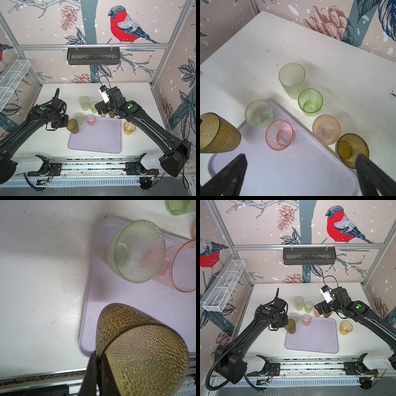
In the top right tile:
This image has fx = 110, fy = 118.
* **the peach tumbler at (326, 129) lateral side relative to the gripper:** right
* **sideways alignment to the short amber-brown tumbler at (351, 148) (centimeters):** 15.4 right
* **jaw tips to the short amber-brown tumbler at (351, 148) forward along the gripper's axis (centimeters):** 16.7
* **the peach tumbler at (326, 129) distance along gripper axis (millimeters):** 214
